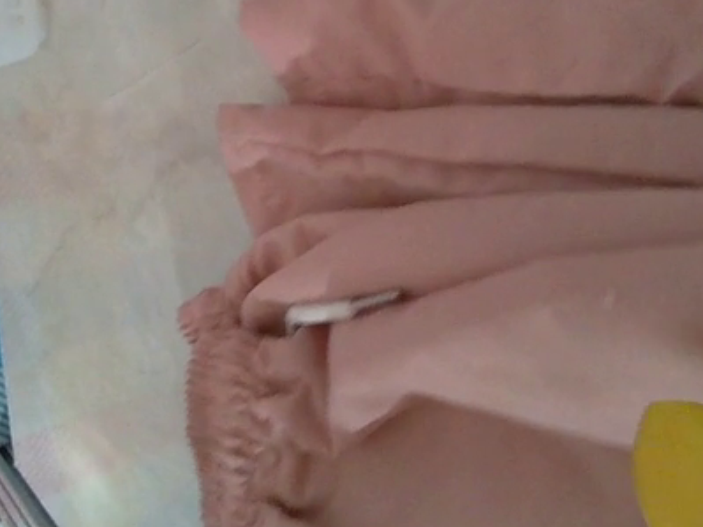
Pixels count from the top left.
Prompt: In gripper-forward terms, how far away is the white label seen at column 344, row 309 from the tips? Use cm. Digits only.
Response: 8.6

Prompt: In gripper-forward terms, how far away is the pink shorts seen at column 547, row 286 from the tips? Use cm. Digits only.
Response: 4.7

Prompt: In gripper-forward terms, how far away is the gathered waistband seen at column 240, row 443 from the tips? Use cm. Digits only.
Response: 9.8

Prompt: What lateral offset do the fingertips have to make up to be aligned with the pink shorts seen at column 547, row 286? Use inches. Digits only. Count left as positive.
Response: -2.1

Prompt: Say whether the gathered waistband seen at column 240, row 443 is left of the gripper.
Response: yes

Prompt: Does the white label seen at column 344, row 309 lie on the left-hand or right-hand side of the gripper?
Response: right

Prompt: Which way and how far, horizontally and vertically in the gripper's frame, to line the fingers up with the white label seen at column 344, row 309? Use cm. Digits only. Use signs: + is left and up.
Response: [-1.7, -4.1]

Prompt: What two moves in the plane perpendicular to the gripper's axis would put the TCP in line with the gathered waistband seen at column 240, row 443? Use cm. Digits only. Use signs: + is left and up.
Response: [1.3, -10.5]

